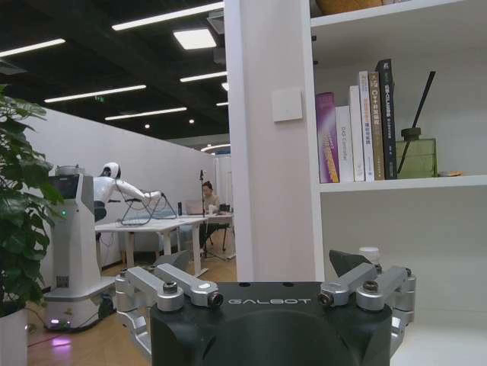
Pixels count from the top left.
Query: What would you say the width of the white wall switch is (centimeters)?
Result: 8.6
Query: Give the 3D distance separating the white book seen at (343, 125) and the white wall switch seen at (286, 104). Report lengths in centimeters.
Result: 25.8
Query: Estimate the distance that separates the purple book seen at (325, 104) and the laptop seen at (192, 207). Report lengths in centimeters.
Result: 410.1
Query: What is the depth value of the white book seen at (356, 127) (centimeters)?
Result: 65.5
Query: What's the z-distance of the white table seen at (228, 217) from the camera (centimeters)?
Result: 477.1
